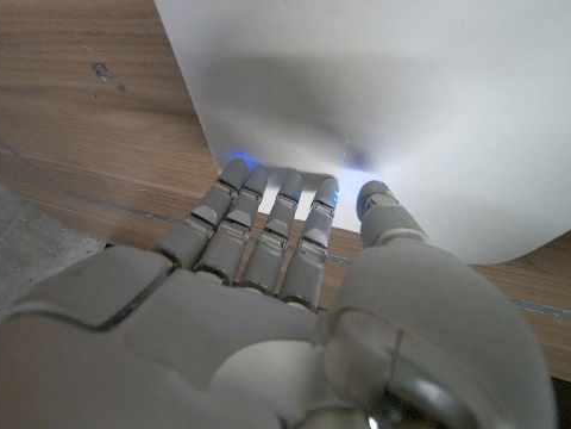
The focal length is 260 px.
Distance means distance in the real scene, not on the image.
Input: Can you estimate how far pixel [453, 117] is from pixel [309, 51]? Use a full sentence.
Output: The estimated distance from pixel [453, 117] to pixel [309, 51] is 2.9 in.
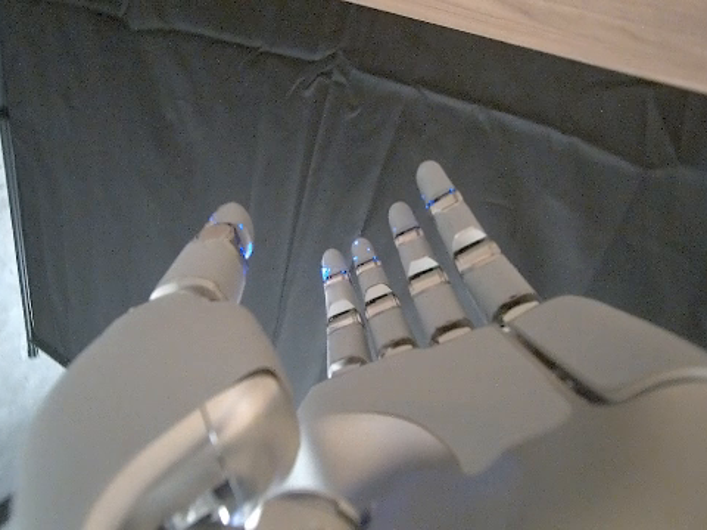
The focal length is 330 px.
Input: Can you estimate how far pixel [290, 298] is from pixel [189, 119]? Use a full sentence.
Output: The estimated distance from pixel [290, 298] to pixel [189, 119] is 12.7 in.
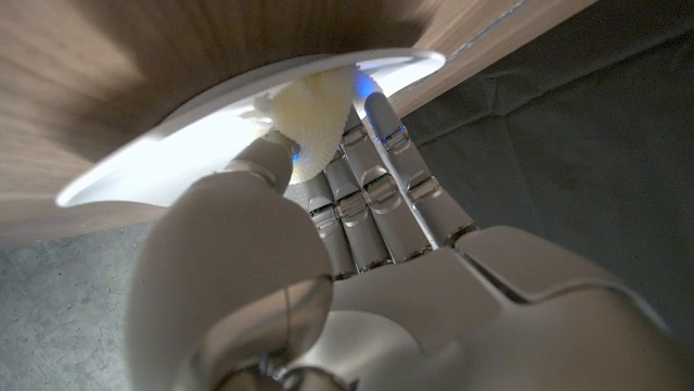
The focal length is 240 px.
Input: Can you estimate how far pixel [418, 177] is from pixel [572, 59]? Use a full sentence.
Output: The estimated distance from pixel [418, 177] to pixel [572, 59] is 18.2 in.
